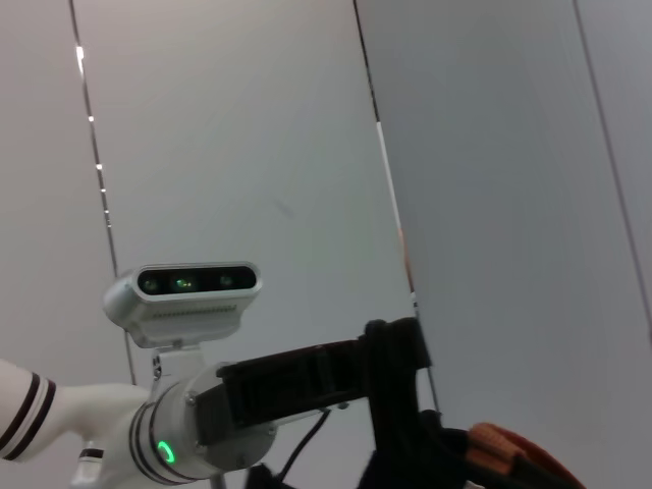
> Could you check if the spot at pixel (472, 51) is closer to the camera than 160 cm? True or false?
true
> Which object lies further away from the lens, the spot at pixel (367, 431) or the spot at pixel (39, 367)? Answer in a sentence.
Of the spot at pixel (367, 431) and the spot at pixel (39, 367), the camera is farther from the spot at pixel (367, 431).
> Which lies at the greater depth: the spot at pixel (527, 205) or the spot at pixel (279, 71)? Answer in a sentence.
Ranking the spot at pixel (527, 205) and the spot at pixel (279, 71) by depth, the farther comes out as the spot at pixel (279, 71).
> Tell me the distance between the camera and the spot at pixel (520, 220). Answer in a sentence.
The depth at the spot at pixel (520, 220) is 78.1 cm.
